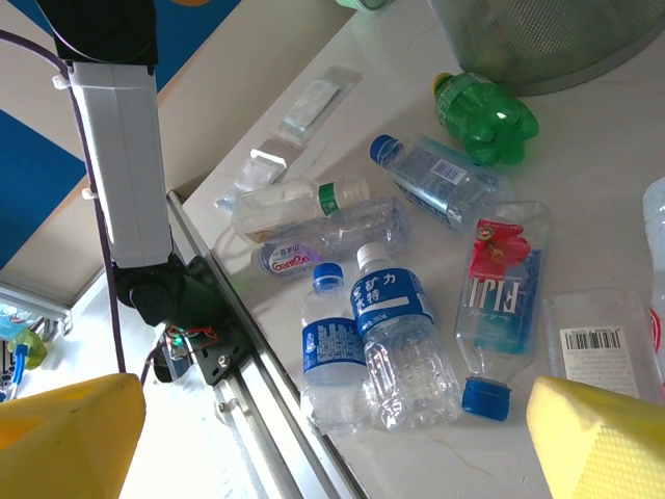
When the gripper slides sideways to push the Fiji bottle near (503, 286), which side of the gripper trails, left or right, from the camera's view?
left

Should the gripper head right in the camera's view if it wants to get sideways closer to the green bottle near (483, 110)?
yes

Sweeping sideways from the photo's centre, which direction gets you to the green bottle near (483, 110) before you hit the edge, right or left?
right

